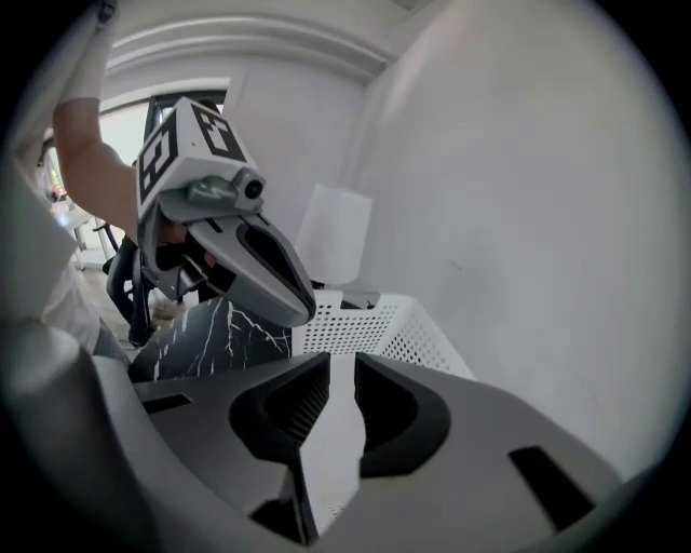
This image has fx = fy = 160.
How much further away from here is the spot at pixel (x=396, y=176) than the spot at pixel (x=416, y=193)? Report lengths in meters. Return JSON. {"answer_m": 0.105}
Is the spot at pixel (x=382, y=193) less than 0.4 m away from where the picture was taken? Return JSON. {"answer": false}
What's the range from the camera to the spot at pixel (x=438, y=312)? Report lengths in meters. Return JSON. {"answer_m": 0.422}
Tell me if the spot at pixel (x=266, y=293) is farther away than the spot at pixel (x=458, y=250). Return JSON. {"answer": false}
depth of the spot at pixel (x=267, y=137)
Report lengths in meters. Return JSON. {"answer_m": 0.925}
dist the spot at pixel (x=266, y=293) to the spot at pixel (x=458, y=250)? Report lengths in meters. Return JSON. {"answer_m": 0.458}
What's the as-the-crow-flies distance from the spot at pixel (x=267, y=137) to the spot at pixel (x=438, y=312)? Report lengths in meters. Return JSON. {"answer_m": 1.497}
